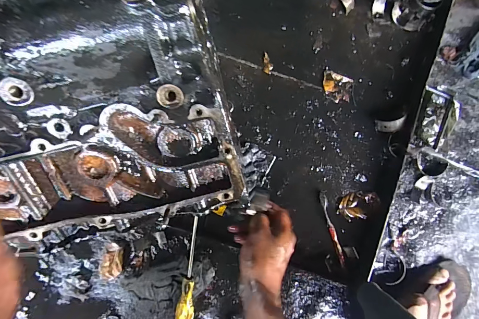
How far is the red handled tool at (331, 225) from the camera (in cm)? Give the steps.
Opposite edges: (320, 191), (344, 267)
Real span parallel to the image plane ≈ 16.2 cm
Span in the image = sqrt((344 - 320)^2 + (267 - 191)^2) = 80 px
Focal length ≈ 290 px
Depth = focal length * real span / span in the image = 290 * 16.2 / 80 = 58.7 cm
